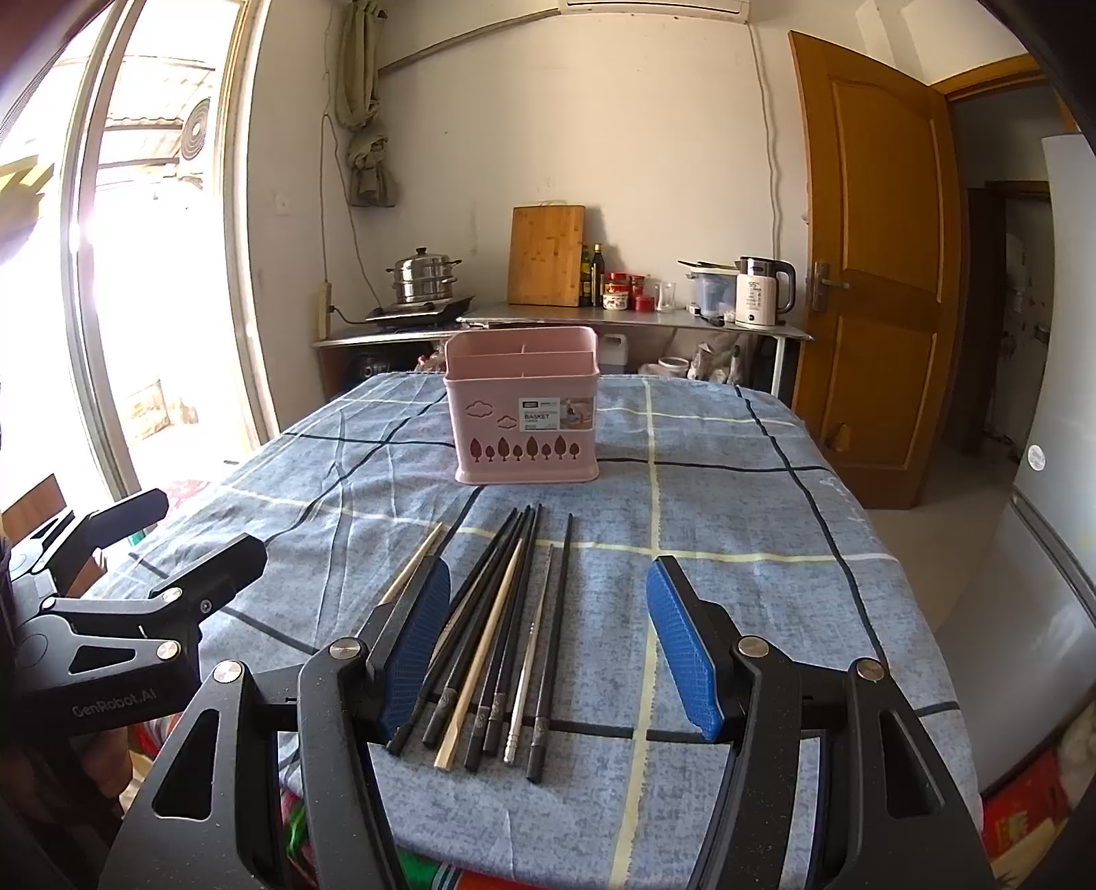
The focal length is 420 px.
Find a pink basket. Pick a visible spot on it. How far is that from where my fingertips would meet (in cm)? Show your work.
Where the fingertips would meet: at (548, 575), depth ≈ 12.9 cm
Pink basket: at (522, 387), depth ≈ 38.3 cm
Forward = object depth − fingertip depth = 38.3 − 12.9 = 25.4 cm
Right of the fingertips ≈ -2.1 cm
Down from the fingertips ≈ -10.2 cm
Straight-line distance = √(forward² + right² + down²) = √(25.4² + (-2.1)² + (-10.2)²) = 27.5 cm
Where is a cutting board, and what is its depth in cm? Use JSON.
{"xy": [546, 236], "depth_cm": 156.5}
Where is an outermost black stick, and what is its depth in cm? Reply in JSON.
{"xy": [542, 718], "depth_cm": 19.3}
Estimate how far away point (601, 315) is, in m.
1.424
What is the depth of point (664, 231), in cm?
149.9
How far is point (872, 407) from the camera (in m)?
1.286
